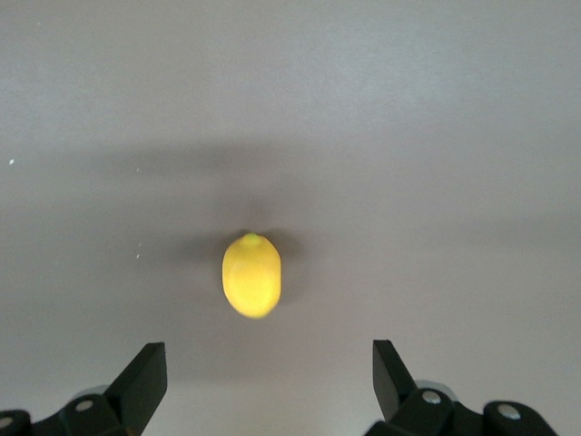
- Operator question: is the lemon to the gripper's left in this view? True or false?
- true
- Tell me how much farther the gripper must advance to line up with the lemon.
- around 0.174 m
